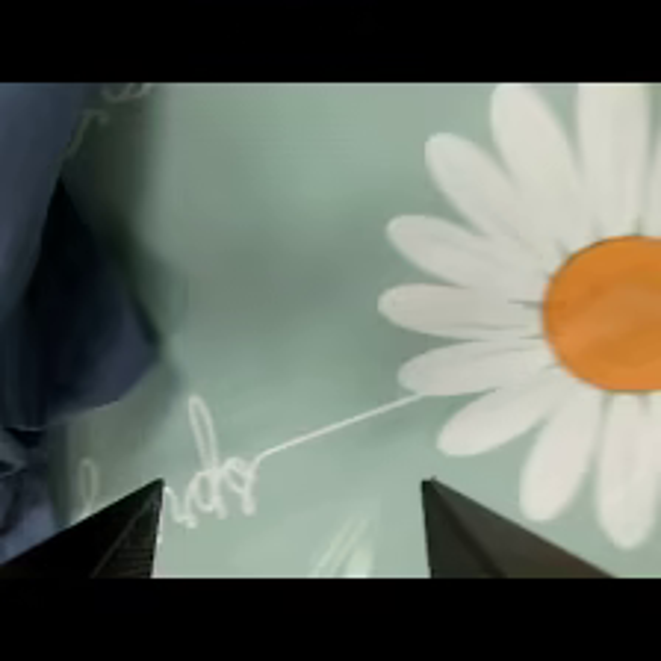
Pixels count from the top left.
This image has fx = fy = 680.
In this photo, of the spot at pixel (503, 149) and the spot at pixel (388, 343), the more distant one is the spot at pixel (388, 343).
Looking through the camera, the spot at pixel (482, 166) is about 0.170 metres away.
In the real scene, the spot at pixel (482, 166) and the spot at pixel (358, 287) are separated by 0.047 metres, point to point.
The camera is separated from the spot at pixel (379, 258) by 0.190 metres.
